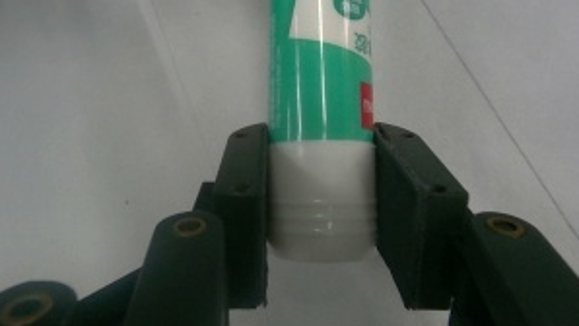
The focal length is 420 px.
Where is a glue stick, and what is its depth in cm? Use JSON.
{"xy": [321, 150], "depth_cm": 8.5}
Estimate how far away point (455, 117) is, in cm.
13.3
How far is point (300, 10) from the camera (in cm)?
8.9
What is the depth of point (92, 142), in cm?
16.2
